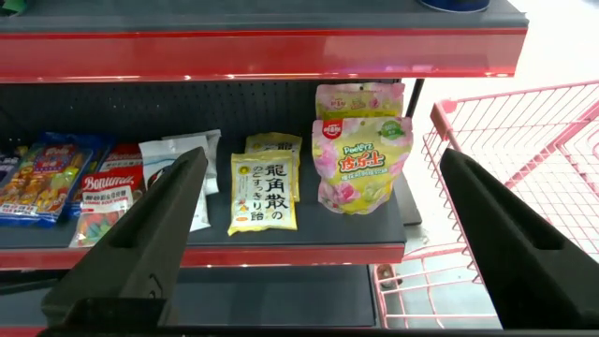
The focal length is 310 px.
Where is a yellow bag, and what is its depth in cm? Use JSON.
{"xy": [263, 206], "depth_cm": 60.0}
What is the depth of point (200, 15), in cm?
25.7
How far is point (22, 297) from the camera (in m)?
0.904
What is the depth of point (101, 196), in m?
0.608
